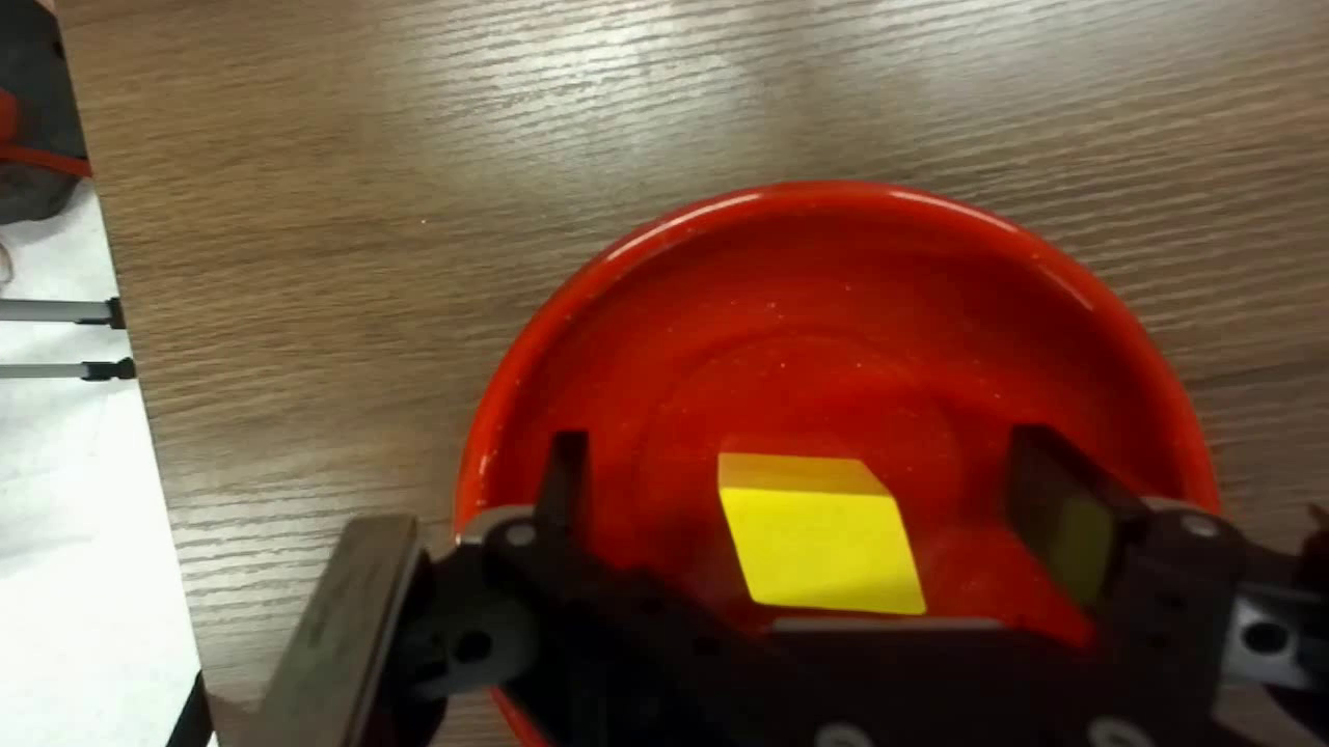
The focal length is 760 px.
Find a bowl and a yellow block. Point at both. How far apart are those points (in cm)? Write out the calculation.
Bowl: pixel (805, 275), depth ≈ 19.1 cm
Yellow block: pixel (828, 546), depth ≈ 17.0 cm
Offset in the image plane ≈ 6.3 cm
Depth offset = 19.1 - 17.0 = 2.1 cm
Distance = √(offset in the image plane² + depth offset²) = √(6.3² + 2.1²) = 6.6 cm
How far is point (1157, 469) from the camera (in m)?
0.15
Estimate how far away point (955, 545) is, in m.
0.21
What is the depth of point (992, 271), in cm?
16.0
